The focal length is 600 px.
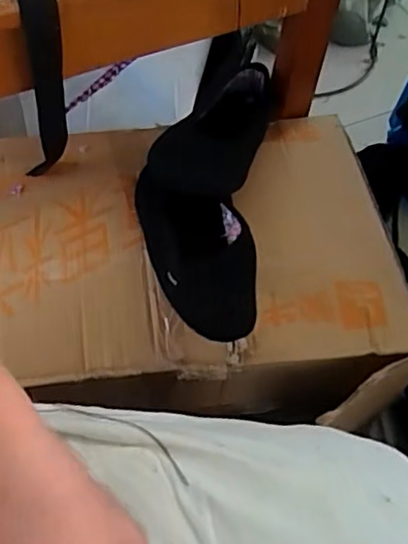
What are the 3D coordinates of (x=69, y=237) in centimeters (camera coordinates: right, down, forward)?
(-14.6, -3.8, 64.0)

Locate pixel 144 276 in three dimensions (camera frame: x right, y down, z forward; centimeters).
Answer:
(-6.3, 0.2, 62.6)

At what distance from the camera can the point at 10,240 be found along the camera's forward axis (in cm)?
63.5

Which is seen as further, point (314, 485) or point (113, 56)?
point (113, 56)

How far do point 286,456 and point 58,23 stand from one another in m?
0.368

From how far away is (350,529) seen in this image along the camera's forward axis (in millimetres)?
404

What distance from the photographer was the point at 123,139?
72.4 cm

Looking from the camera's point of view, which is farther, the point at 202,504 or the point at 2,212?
the point at 2,212

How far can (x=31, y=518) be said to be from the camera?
0.950 ft

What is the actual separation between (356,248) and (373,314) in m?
0.072

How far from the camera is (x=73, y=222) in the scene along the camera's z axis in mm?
649

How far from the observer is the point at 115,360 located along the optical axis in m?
0.612

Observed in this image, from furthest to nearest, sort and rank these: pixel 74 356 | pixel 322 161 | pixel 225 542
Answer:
pixel 322 161
pixel 74 356
pixel 225 542

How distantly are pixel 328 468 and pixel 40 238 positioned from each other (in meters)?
0.368

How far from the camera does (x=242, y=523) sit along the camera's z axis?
0.393 meters

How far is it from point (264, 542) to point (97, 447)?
114mm

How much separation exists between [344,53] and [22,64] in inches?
36.98

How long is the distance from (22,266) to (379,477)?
0.384 metres

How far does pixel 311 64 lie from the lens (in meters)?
0.701

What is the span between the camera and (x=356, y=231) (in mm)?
678

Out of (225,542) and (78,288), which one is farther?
(78,288)

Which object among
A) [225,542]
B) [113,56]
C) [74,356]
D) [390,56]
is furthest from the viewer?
[390,56]

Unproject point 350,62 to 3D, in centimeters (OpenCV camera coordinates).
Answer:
(31.3, -45.0, 125.9)
